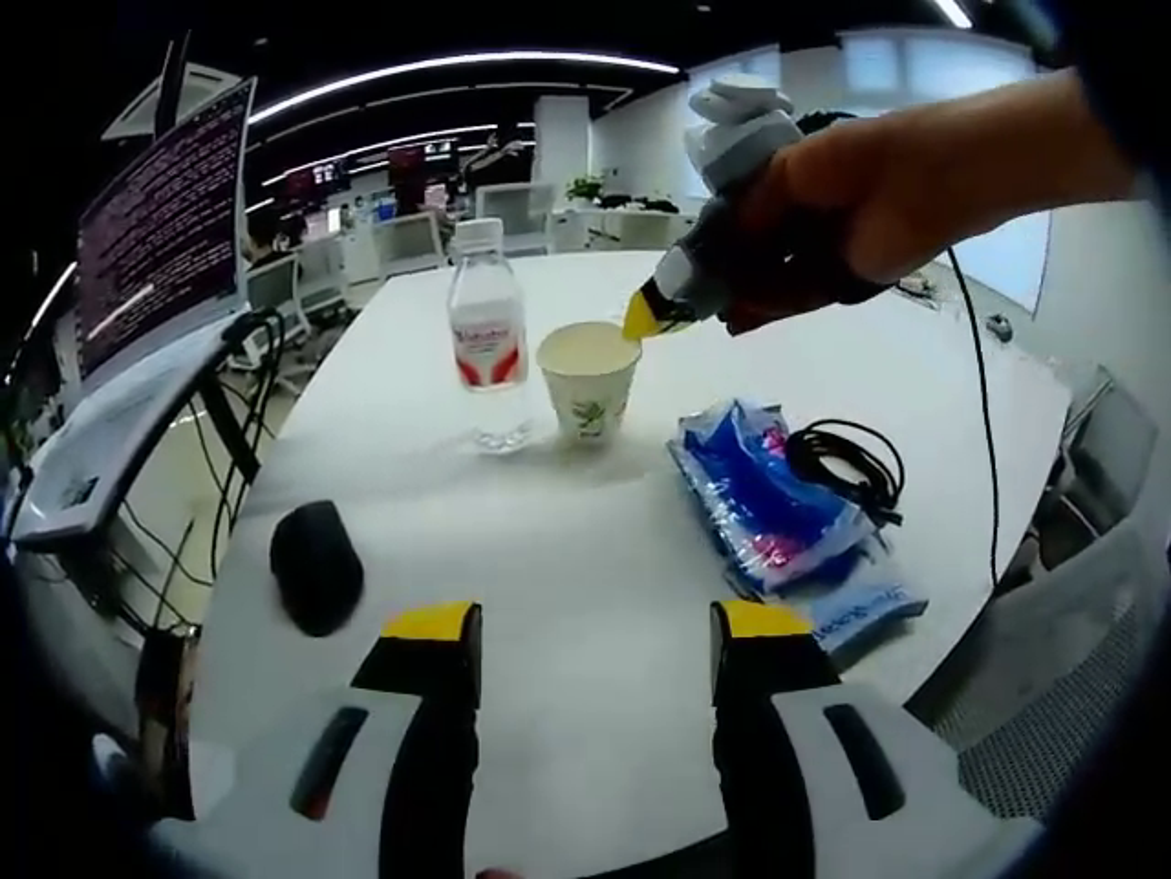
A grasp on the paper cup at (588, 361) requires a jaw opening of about 6.9 cm.
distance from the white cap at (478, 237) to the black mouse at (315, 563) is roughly 22.9 cm
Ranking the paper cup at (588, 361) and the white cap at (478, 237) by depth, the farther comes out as the paper cup.
